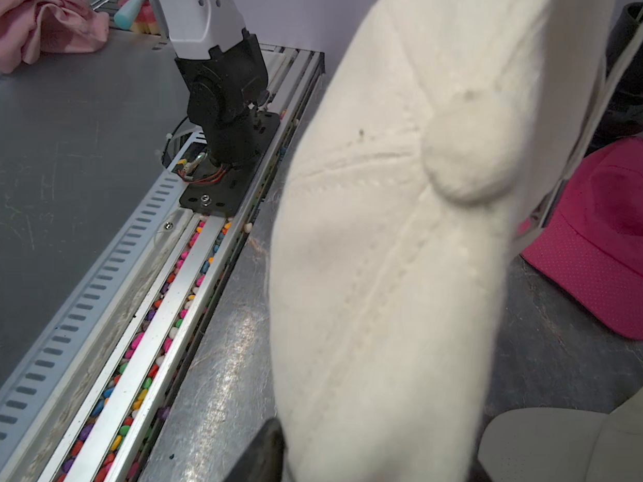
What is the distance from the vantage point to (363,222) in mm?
66

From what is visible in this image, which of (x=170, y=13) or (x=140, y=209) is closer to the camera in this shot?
(x=170, y=13)

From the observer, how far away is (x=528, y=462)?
0.268 meters

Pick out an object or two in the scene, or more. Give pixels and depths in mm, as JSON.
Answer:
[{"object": "crown", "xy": [392, 263], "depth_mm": 61}]

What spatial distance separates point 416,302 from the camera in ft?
0.185

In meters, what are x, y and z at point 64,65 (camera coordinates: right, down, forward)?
(-0.445, -0.286, 0.654)

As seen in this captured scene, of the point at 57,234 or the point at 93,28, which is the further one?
the point at 93,28

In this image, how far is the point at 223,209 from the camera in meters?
0.436

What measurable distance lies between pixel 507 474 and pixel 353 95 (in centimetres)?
31.3

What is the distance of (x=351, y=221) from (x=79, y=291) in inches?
16.05

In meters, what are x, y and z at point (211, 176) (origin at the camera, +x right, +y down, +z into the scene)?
(-0.138, -0.077, 0.462)

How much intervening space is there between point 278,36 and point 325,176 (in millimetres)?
720

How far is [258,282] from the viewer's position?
38.2 cm

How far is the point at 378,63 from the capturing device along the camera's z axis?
0.072 metres

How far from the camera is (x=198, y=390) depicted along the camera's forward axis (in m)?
0.319

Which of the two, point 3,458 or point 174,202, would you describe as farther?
point 174,202

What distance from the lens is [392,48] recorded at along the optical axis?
70mm

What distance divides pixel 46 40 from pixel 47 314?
52.1cm
